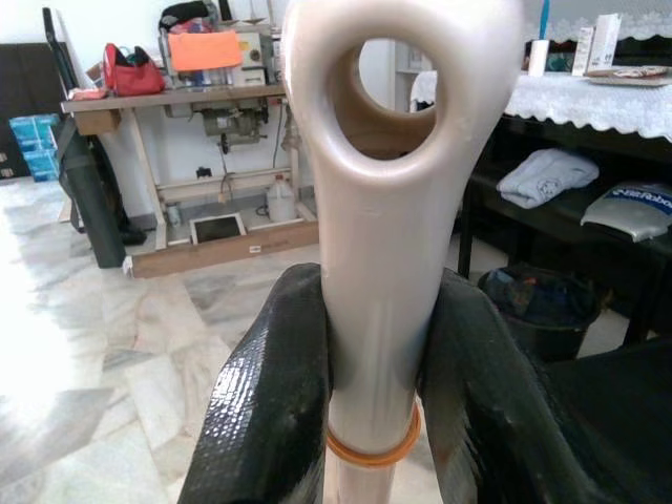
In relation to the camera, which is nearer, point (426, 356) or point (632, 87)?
point (426, 356)

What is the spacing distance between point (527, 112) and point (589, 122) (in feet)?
0.684

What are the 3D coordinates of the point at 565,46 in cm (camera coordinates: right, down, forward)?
(64.9, -57.6, 122.7)

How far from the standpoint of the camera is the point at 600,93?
1027mm

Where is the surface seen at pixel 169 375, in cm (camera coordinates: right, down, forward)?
(-49.4, 37.3, 124.6)

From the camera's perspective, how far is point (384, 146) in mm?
71

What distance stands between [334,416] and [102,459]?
1.164 metres

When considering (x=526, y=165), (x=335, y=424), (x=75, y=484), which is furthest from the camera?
(x=526, y=165)

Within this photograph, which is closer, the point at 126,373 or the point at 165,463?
the point at 165,463

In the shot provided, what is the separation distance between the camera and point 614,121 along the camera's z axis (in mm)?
1004

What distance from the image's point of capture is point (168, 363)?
129.3 centimetres

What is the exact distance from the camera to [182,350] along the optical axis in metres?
1.347

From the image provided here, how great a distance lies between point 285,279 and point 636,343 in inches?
43.34

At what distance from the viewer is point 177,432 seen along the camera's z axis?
1063mm

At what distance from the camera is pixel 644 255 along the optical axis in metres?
0.925

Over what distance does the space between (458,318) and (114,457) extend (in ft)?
3.886

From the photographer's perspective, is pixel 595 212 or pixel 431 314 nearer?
pixel 431 314

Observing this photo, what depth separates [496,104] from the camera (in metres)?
0.060

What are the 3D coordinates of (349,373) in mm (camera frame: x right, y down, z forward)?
(2, 24, 83)

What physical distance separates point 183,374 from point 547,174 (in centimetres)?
116.4

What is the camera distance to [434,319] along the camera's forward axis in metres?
0.080

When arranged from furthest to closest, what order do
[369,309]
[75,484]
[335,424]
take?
[75,484], [335,424], [369,309]

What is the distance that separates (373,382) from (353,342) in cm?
1.2
